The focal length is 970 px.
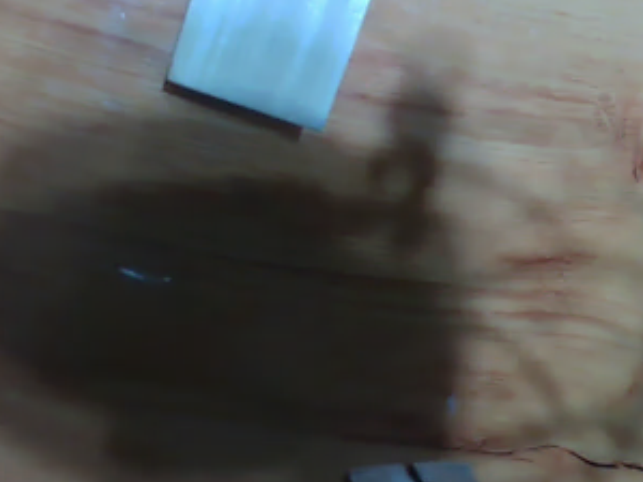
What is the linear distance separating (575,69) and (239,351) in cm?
18.3

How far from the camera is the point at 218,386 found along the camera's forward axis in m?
0.42

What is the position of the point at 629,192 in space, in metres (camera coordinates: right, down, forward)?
(0.130, -0.020, 0.428)

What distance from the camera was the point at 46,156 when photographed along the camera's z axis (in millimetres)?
391

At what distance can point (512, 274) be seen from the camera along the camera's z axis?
1.411ft

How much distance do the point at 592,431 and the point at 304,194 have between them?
0.571 feet

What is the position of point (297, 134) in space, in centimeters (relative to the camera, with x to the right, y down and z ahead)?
(-1.0, -4.4, 40.3)

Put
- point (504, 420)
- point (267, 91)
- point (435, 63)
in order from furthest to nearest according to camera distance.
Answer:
point (504, 420)
point (435, 63)
point (267, 91)

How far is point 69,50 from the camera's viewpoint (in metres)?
0.38

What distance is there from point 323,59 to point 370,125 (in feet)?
0.23

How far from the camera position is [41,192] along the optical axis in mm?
394

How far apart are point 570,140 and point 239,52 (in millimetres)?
158

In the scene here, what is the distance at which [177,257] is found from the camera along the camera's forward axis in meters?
0.41

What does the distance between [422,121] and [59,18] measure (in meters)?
0.15

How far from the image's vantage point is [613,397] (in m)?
0.45

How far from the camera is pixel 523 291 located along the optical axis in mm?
433

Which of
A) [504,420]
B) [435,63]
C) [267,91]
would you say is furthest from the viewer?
[504,420]

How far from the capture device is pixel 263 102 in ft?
1.12

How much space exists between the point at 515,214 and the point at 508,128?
1.46 inches

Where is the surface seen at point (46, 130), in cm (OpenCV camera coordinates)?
(-11.1, -4.5, 38.8)

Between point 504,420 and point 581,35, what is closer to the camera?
point 581,35

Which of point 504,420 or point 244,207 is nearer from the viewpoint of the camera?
point 244,207

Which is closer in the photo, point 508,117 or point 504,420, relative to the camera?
point 508,117
